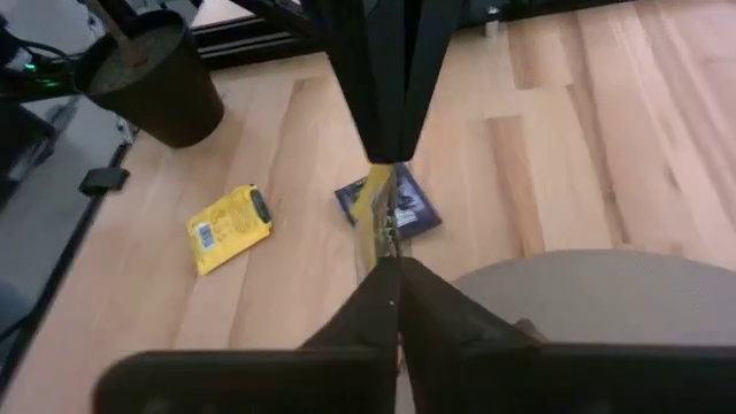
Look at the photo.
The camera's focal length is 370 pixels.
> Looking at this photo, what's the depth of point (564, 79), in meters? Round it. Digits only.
0.33
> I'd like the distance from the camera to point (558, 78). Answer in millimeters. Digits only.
331
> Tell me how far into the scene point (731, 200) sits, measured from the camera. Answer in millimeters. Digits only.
244
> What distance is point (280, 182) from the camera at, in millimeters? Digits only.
349
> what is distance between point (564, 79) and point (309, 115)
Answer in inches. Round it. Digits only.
10
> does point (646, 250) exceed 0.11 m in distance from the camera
yes
